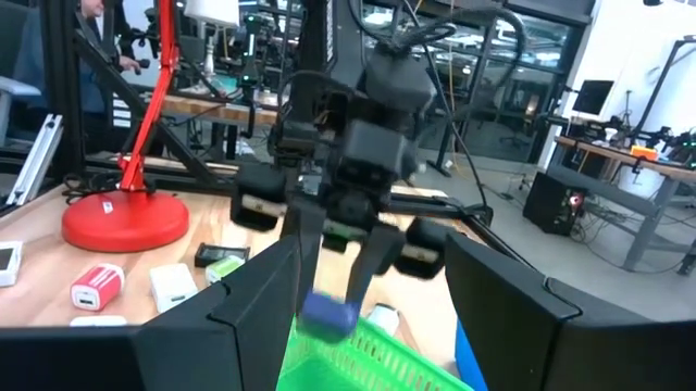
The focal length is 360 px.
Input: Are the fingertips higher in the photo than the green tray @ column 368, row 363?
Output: yes
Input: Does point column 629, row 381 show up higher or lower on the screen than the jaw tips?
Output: lower
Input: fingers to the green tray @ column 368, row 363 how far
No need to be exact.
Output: 22 centimeters
